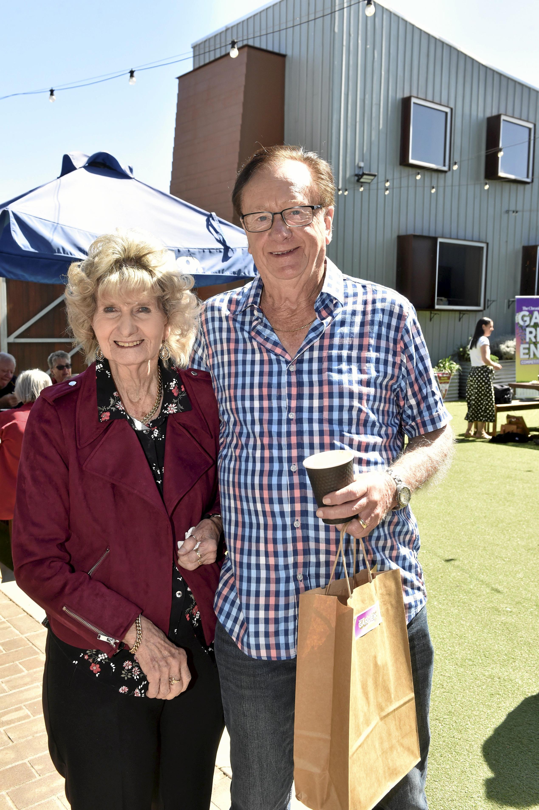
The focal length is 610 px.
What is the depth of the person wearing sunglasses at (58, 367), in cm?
619.5
